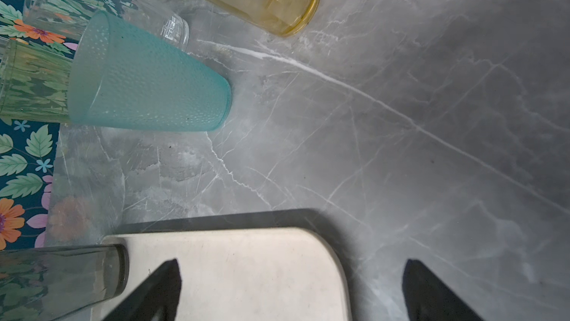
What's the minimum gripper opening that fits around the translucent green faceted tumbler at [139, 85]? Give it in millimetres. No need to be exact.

Close to 69 millimeters.

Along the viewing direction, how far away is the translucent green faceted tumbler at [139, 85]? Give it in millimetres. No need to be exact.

The camera is 183 millimeters from the translucent green faceted tumbler at [139, 85].

